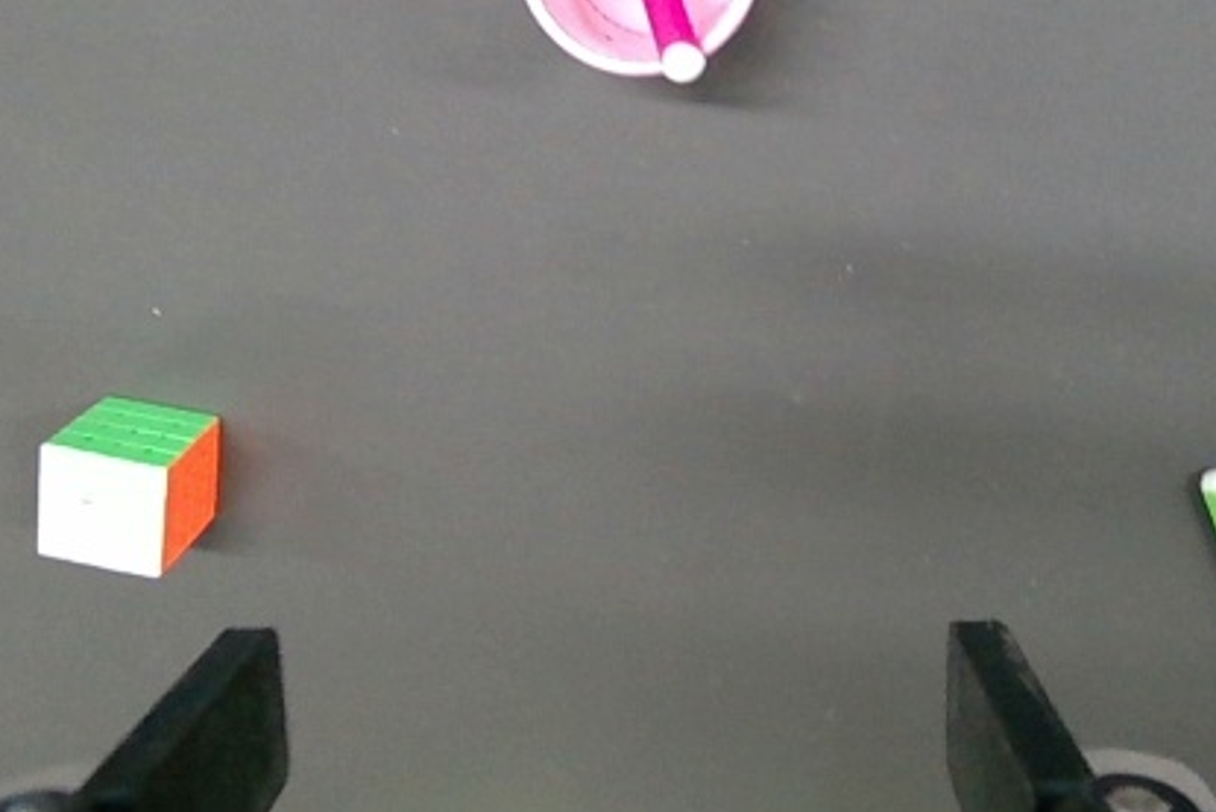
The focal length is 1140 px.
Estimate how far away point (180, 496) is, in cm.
55.8
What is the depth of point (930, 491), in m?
0.571
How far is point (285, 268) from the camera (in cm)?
55.6
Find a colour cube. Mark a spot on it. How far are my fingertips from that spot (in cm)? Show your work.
Where the fingertips would meet: at (620, 700), depth: about 16.4 cm
Colour cube: at (130, 482), depth: about 53.8 cm
Ahead = object depth - fingertip depth = 53.8 - 16.4 = 37.4 cm
Right of the fingertips: about -25.7 cm
Down from the fingertips: about 3.9 cm
Total distance = sqrt(ahead^2 + right^2 + down^2) = sqrt(37.4^2 + (-25.7)^2 + 3.9^2) = 45.5 cm
